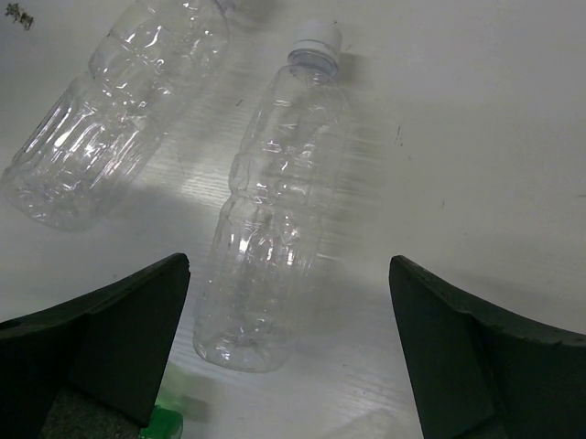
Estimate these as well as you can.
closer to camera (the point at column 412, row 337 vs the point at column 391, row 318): point at column 412, row 337
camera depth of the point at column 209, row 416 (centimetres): 26
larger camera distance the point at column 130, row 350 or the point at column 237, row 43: point at column 237, row 43
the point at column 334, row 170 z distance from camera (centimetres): 25
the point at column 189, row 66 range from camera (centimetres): 26
